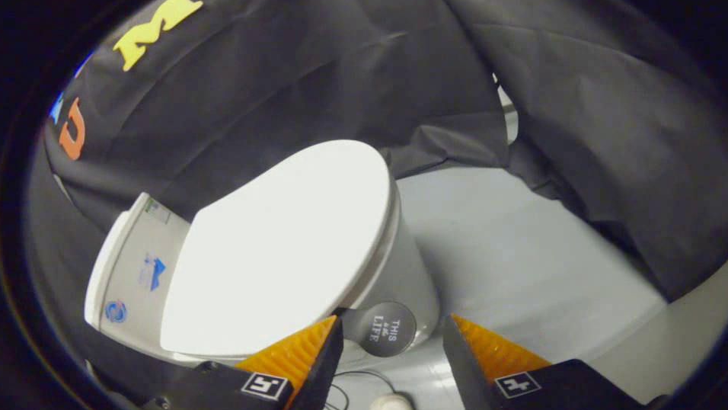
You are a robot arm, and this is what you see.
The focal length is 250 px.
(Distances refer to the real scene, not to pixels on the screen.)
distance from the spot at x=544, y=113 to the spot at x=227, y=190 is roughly 121.8 centimeters
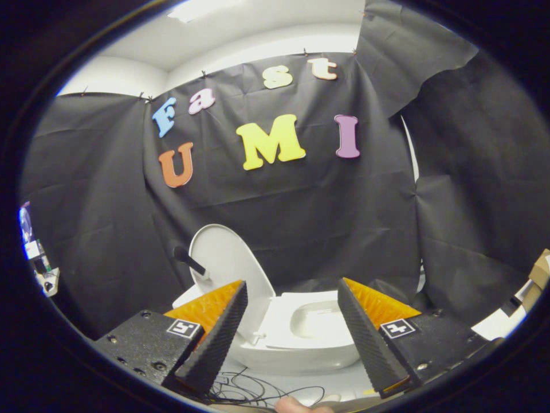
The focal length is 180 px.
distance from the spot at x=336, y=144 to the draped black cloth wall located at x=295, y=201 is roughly 48.6 centimeters
